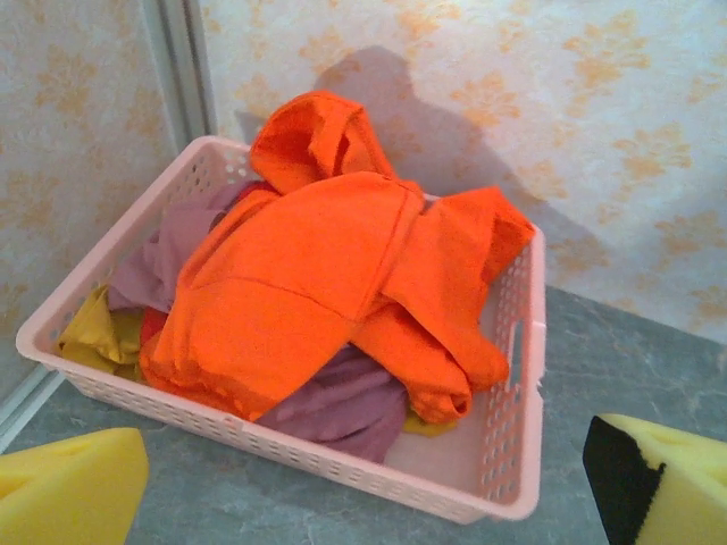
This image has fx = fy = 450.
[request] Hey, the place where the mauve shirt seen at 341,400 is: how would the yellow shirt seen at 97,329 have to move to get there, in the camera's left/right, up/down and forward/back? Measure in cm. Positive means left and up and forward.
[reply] -17.3, -4.6, -1.2
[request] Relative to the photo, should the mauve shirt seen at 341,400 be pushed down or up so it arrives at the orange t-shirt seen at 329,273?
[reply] up
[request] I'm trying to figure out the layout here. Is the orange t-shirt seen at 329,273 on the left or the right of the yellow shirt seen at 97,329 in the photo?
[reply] right
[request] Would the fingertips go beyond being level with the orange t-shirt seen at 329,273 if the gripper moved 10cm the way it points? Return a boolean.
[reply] False
